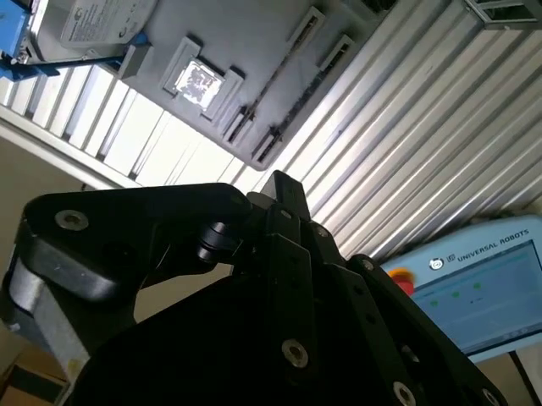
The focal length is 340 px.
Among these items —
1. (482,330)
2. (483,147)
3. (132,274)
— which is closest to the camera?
(132,274)

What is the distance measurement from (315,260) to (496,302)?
435 mm

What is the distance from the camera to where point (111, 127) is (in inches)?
14.03

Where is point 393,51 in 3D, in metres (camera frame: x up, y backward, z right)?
(0.145, -0.318, 0.118)

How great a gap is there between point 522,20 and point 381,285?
10.95 inches

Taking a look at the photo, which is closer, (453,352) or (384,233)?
(453,352)

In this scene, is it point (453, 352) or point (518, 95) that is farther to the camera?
point (518, 95)

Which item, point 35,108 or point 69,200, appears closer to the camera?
point 69,200

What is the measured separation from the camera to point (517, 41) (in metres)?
0.312

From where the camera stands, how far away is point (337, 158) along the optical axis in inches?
14.57

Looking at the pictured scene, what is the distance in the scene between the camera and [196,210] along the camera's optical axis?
0.097 m

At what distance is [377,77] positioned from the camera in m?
0.329

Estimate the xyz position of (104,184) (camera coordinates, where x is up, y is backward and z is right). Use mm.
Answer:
(21, -388, -193)

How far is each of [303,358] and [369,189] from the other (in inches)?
13.54

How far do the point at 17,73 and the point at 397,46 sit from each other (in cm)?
30.3

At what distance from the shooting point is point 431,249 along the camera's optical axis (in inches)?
15.36

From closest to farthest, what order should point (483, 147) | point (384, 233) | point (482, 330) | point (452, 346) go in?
point (452, 346) → point (483, 147) → point (384, 233) → point (482, 330)

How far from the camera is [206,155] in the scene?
1.213 feet

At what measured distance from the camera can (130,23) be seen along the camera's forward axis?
27.1 cm

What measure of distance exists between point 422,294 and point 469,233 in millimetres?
98

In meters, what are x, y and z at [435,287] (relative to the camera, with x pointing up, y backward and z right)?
(-0.106, -0.416, 0.206)

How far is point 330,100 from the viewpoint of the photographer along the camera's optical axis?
0.341 meters

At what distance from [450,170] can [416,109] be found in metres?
0.086
